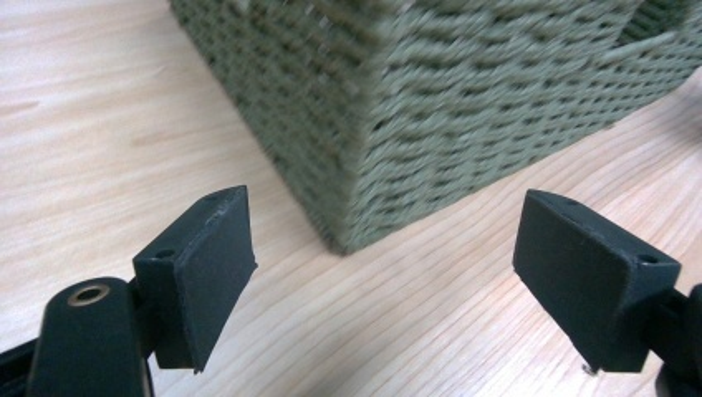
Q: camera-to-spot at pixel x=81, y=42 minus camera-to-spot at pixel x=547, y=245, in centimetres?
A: 15.5 centimeters.
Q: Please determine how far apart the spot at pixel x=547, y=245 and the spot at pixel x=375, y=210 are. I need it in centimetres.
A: 7.9 centimeters.
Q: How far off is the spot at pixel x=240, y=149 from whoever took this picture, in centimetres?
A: 20.1 centimeters.
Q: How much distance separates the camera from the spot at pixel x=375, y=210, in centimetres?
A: 15.5 centimeters.
